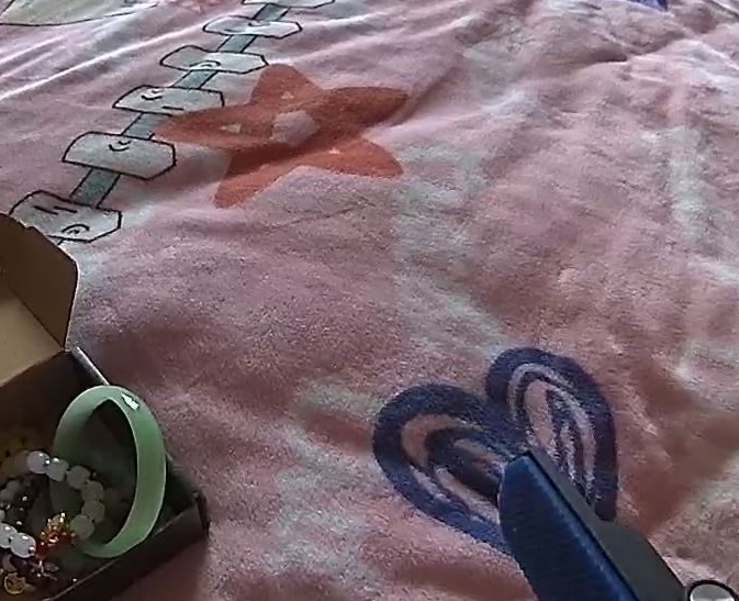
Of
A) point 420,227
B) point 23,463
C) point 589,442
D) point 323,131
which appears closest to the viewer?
point 23,463

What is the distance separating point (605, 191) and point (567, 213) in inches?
1.60

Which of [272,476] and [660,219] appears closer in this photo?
[272,476]

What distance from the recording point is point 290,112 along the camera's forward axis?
0.45m

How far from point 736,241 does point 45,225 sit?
44.5 centimetres

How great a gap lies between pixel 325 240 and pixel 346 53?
20.4 cm

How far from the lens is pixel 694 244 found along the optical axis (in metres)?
0.39

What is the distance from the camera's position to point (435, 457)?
0.30 m

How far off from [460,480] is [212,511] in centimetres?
11.1

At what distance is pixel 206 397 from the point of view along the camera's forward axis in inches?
12.47

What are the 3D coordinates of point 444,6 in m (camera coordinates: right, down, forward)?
(0.076, -0.261, 0.569)

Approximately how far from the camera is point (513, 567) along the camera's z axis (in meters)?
0.27

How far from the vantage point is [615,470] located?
0.984 ft

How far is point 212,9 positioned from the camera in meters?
0.56

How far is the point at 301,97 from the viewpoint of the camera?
0.46 meters

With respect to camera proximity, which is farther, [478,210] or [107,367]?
[478,210]

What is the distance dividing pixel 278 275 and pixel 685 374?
0.736ft

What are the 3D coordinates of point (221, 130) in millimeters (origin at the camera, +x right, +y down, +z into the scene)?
(-98, -115, 439)

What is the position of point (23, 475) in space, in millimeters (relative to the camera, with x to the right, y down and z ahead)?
(-157, 84, 276)

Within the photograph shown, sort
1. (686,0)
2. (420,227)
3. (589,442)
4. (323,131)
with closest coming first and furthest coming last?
(589,442), (420,227), (323,131), (686,0)

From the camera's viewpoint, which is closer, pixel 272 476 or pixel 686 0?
pixel 272 476

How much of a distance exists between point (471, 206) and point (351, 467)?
17.3 cm

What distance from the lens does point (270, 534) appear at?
0.28 metres
